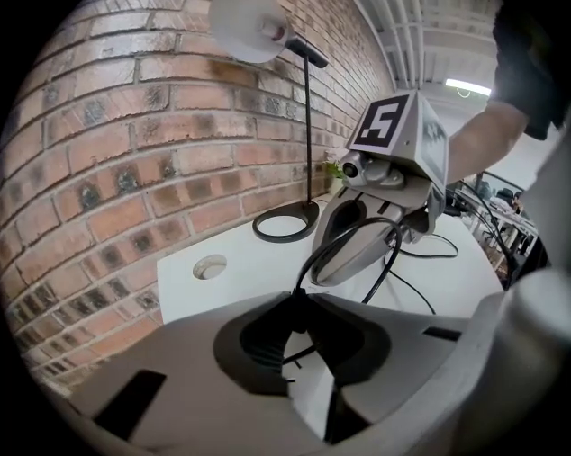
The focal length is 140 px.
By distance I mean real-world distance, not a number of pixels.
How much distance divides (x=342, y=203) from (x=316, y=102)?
1.484 feet

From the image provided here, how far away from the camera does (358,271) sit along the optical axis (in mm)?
115

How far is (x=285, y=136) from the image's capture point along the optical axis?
33.0 centimetres

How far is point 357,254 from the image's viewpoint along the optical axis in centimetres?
10.2

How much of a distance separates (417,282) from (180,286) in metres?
0.354

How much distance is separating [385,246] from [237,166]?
30.2 centimetres

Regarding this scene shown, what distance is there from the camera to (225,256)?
0.229 metres

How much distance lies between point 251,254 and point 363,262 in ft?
0.595

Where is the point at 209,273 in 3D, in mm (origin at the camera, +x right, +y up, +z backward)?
(-134, -81, -218)

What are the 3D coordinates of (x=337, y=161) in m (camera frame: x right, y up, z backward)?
(0.186, 0.244, -0.442)

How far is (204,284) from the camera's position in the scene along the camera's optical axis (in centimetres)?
17.5

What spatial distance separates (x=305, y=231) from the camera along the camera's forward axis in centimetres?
27.1

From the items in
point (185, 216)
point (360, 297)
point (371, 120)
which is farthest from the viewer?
point (185, 216)

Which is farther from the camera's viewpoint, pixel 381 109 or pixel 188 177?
pixel 188 177

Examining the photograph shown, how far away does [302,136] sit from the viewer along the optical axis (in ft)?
1.207

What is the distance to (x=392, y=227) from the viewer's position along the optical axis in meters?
0.088

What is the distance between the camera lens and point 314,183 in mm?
495

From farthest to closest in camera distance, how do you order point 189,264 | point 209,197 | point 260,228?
1. point 260,228
2. point 209,197
3. point 189,264

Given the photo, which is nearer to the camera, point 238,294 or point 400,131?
point 400,131

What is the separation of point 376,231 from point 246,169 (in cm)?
29.2

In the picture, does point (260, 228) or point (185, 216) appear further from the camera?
point (260, 228)

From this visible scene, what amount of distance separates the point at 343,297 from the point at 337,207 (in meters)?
0.113

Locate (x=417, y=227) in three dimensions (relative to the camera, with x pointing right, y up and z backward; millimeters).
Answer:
(129, 0, -99)
